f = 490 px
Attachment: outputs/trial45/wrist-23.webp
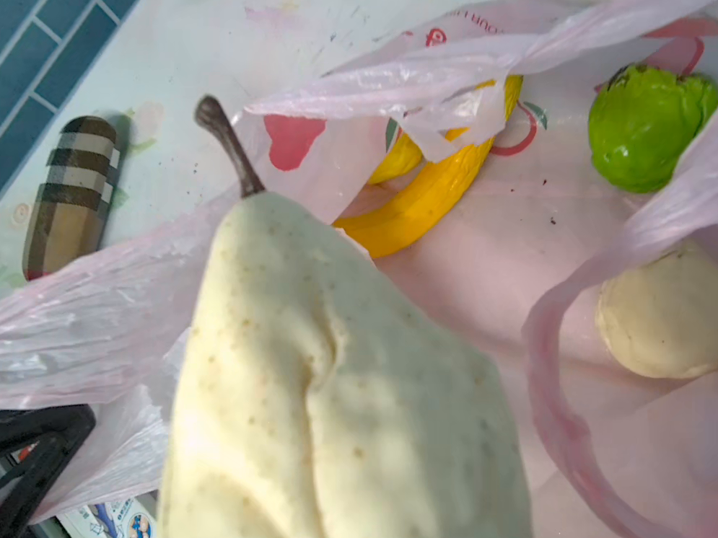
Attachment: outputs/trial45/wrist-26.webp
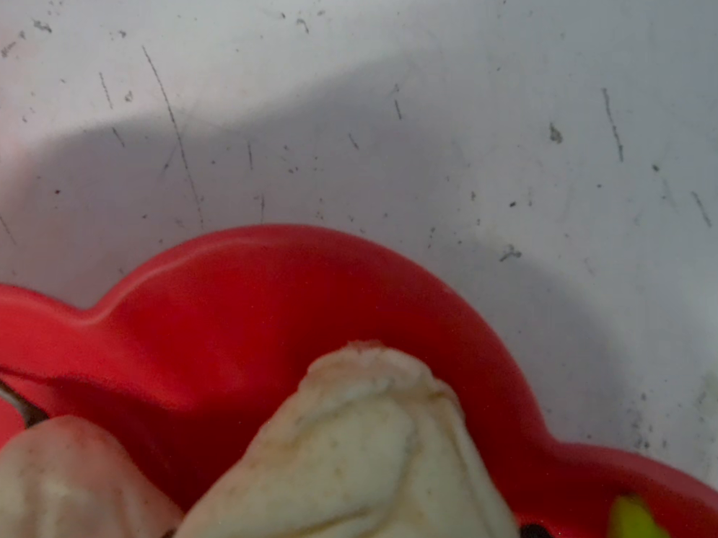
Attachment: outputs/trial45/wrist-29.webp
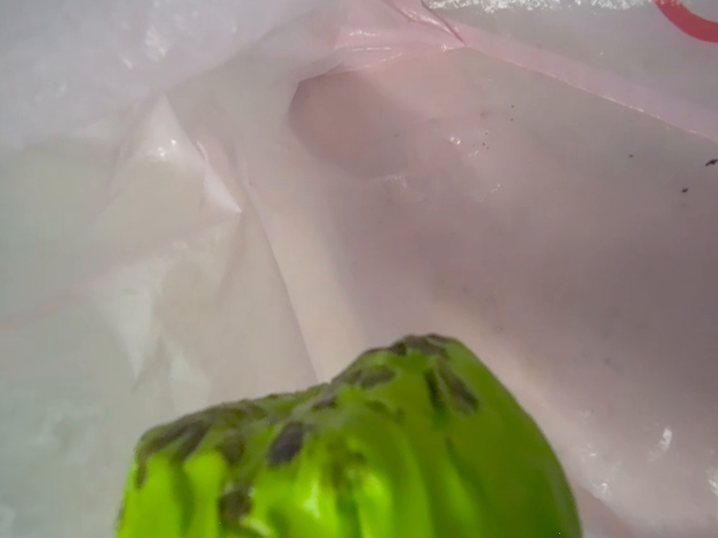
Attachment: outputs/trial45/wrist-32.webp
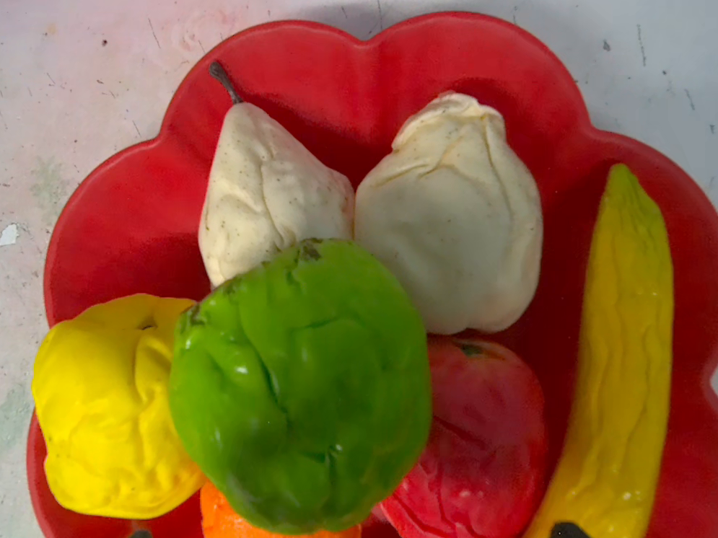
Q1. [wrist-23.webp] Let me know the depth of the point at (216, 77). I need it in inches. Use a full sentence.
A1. The distance between the lens and the point at (216, 77) is 18.7 inches.

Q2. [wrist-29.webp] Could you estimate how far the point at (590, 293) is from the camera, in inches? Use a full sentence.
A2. The point at (590, 293) has a depth from the camera of 7.9 inches.

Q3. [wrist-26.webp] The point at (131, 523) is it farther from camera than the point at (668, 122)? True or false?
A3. False.

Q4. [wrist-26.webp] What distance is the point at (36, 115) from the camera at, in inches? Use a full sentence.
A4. Seen from the camera, the point at (36, 115) lies at a depth of 5.6 inches.

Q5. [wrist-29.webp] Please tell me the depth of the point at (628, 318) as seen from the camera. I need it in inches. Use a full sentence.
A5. The camera is separated from the point at (628, 318) by 7.6 inches.

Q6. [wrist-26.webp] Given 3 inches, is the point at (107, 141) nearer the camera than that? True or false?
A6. False.

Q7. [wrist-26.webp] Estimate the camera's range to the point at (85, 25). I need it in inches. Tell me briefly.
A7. The point at (85, 25) is at a depth of 5.5 inches.

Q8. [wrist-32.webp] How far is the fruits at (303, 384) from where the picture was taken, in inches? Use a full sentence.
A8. The z-distance from the camera to the fruits at (303, 384) is 4.4 inches.

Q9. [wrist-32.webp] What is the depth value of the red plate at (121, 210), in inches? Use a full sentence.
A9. Seen from the camera, the red plate at (121, 210) lies at a depth of 7.8 inches.

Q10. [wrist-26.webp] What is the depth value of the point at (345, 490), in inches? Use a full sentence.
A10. Looking through the camera, the point at (345, 490) is about 2.9 inches away.

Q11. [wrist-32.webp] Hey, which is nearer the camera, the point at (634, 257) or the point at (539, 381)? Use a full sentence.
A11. Between the point at (539, 381) and the point at (634, 257), the nearer to the camera turns out to be the point at (634, 257).

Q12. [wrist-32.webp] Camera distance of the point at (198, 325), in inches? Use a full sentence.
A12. The point at (198, 325) appears at a camera distance of 4.8 inches.

